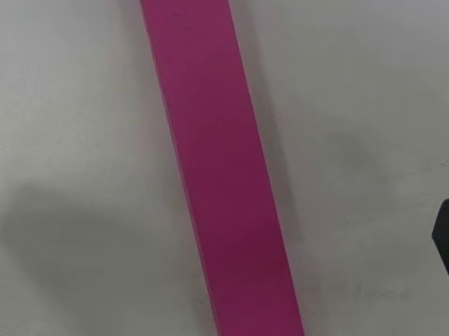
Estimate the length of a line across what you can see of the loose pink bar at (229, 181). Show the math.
Physical span ≈ 1.8 cm
Edges: (185, 192), (268, 172)
Apparent span = √((268 - 185)² + (192 - 172)²) = 85 px
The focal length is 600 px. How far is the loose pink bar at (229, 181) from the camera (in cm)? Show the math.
Depth = focal length · physical span / apparent span = 600 · 1.8 / 85 = 12.7 cm
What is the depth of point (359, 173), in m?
0.137
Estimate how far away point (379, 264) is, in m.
0.138
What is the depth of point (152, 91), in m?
0.136
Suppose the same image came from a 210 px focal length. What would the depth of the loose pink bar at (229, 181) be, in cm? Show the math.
Depth = focal length · physical span / apparent span = 210 · 1.8 / 85 = 4.4 cm
